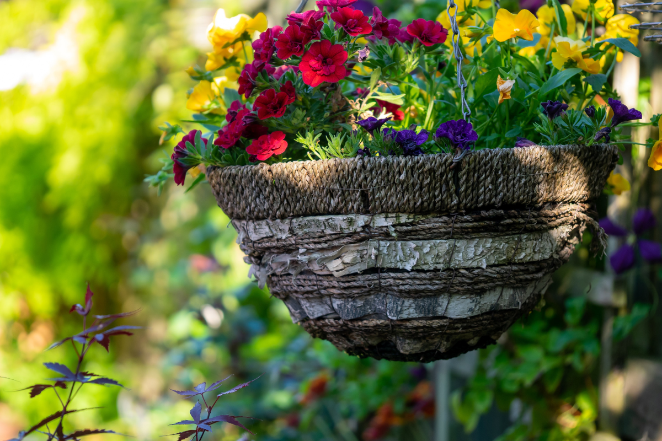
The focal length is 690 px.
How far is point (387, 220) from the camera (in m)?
0.608
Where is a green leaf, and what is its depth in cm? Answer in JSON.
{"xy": [558, 80], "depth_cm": 67.7}
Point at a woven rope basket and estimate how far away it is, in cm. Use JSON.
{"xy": [412, 240], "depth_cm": 61.2}
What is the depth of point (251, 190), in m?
0.645
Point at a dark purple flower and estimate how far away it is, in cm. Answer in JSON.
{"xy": [458, 133], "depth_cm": 59.9}
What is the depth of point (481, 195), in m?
0.597
